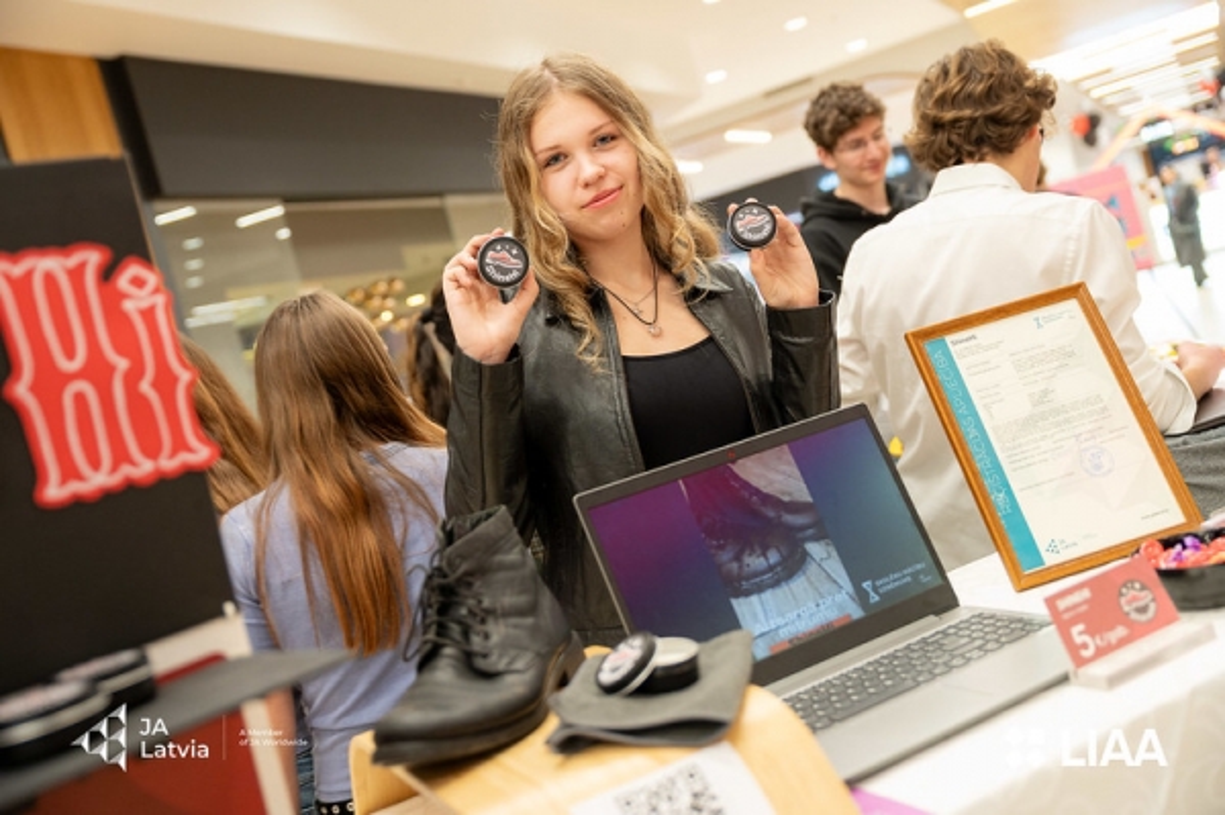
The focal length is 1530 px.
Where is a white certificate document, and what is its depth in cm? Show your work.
Pixel: (1052, 436)
Edges: (985, 323), (1117, 542)
Size in the image = √((1117 - 985)² + (542 - 323)²) = 256 px
Real size ≈ 28.4 cm
Distance from the camera = focal length × real size / size in the image = 1530 × 28.4 / 256 = 169.7 cm
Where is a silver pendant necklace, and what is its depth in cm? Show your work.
Pixel: (638, 311)
Edges: (595, 278), (658, 336)
Size in the image = √((658 - 595)² + (336 - 278)²) = 86 px
Real size ≈ 10.3 cm
Distance from the camera = focal length × real size / size in the image = 1530 × 10.3 / 86 = 183.2 cm
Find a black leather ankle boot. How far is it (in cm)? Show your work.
Pixel: (480, 648)
Edges: (446, 760), (509, 513)
Size in the image = √((509 - 446)² + (760 - 513)²) = 255 px
Real size ≈ 21.8 cm
Distance from the camera = focal length × real size / size in the image = 1530 × 21.8 / 255 = 130.8 cm
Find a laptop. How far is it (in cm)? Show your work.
Pixel: (819, 589)
Edges: (627, 478), (1023, 699)
Size in the image = √((1023 - 627)² + (699 - 478)²) = 453 px
Real size ≈ 44.5 cm
Distance from the camera = focal length × real size / size in the image = 1530 × 44.5 / 453 = 150.3 cm
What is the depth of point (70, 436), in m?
1.06
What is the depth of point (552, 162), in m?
1.83
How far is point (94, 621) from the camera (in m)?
1.07
